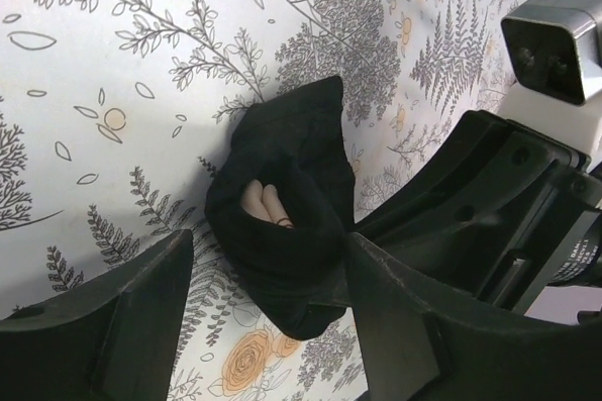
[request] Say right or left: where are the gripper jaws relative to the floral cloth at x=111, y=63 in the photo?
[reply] Right
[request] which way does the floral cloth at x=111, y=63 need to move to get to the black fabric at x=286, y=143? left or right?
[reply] Right
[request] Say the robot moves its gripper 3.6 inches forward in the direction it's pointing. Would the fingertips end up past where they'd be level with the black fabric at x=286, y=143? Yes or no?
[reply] Yes
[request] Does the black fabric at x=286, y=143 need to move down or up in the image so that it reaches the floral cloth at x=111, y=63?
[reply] Up
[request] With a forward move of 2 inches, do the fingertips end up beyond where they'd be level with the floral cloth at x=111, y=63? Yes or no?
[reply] Yes
